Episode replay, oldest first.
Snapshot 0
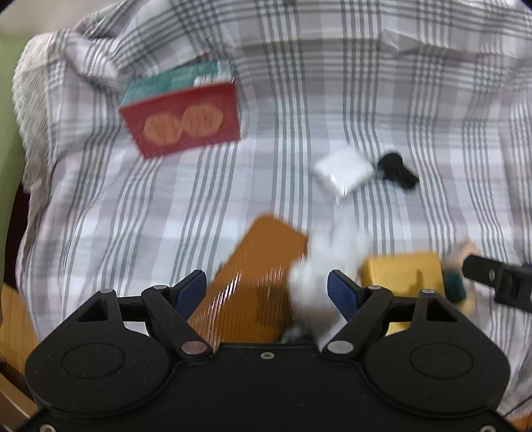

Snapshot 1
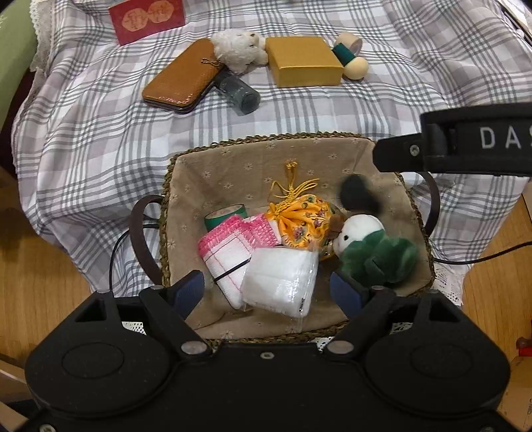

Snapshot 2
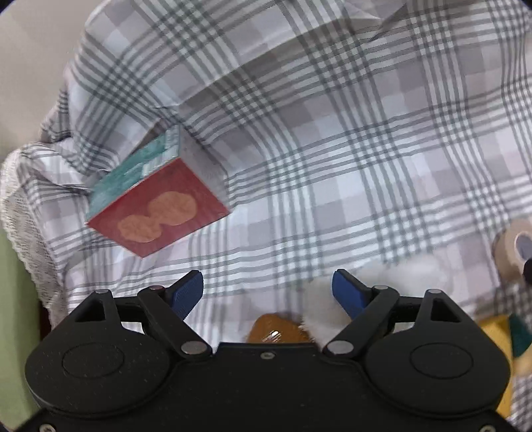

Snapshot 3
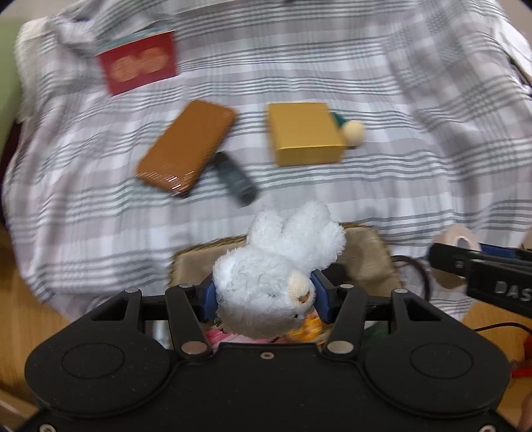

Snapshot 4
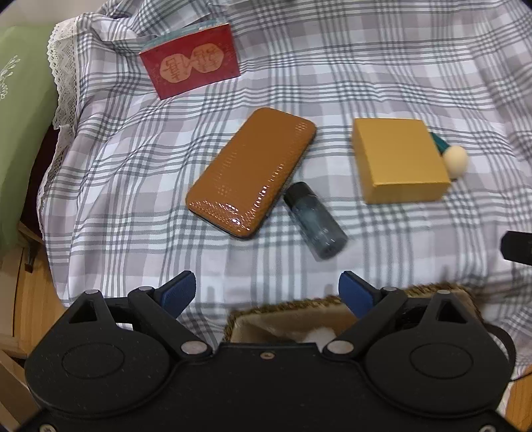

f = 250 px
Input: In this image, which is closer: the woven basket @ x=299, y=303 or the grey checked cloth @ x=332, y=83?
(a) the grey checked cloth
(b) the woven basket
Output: (b)
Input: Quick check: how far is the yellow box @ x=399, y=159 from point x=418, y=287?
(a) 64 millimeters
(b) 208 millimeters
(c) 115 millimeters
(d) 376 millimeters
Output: (c)
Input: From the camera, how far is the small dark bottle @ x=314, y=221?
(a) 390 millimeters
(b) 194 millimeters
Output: (b)
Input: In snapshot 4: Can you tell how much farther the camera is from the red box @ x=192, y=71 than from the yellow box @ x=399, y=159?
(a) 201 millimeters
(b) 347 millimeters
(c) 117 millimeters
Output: (c)
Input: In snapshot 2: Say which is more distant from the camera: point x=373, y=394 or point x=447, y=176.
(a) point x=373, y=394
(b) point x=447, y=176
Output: (b)
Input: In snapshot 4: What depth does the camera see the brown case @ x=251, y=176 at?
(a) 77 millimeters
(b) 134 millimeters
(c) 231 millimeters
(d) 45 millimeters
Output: (c)
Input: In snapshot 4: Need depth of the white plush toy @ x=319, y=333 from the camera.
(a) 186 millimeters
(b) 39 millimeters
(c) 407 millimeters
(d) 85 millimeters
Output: (a)
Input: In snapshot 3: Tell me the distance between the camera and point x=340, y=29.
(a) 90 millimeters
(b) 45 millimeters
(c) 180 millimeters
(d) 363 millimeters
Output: (d)
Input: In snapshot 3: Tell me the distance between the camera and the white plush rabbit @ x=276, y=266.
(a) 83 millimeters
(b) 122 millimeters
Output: (b)
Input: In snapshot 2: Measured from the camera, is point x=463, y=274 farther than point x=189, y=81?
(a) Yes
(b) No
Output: (b)
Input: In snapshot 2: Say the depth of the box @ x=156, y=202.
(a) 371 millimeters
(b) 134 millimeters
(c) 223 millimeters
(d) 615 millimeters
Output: (c)
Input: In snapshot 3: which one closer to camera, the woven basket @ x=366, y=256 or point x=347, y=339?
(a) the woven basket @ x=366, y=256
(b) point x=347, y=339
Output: (b)
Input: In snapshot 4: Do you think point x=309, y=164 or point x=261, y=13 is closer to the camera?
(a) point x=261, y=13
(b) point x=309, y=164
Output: (b)
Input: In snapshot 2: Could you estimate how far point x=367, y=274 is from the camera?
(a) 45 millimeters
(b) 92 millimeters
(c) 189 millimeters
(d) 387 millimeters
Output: (c)
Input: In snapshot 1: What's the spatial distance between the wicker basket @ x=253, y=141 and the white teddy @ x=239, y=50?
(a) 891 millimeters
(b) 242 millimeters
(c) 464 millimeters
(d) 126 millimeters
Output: (d)
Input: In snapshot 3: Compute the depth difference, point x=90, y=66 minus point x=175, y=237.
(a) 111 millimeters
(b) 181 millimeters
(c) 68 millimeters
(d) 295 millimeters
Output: (c)
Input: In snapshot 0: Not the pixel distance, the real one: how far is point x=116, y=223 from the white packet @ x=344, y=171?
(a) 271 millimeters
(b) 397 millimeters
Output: (a)
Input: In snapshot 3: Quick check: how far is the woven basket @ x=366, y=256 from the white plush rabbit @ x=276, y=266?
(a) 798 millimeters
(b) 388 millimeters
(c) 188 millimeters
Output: (c)
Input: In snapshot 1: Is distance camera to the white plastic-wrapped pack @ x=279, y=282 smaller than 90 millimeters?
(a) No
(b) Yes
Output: (a)
